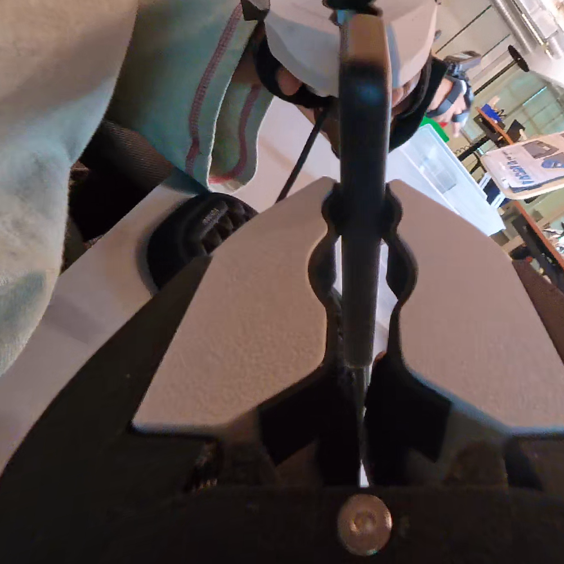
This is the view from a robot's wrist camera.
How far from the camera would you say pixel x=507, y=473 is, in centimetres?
6.2
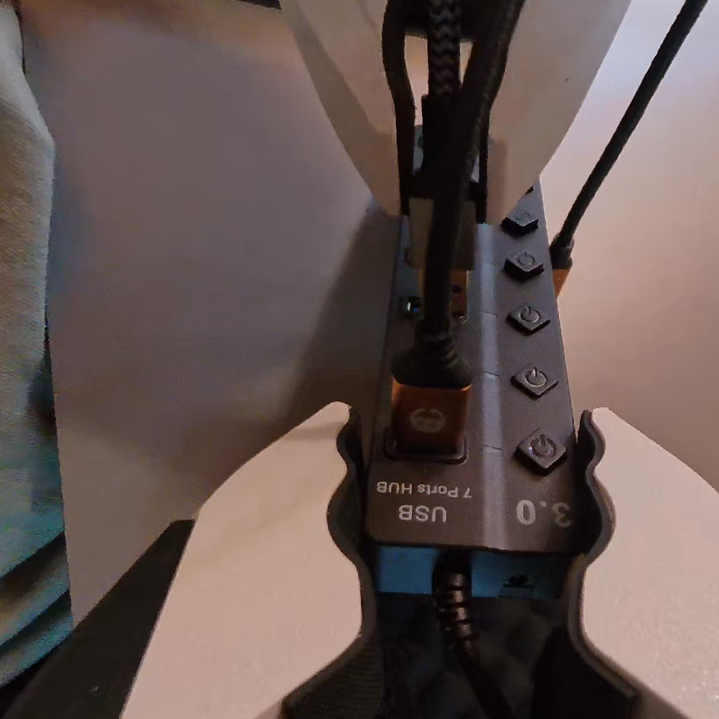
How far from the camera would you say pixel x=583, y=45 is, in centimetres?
10.9
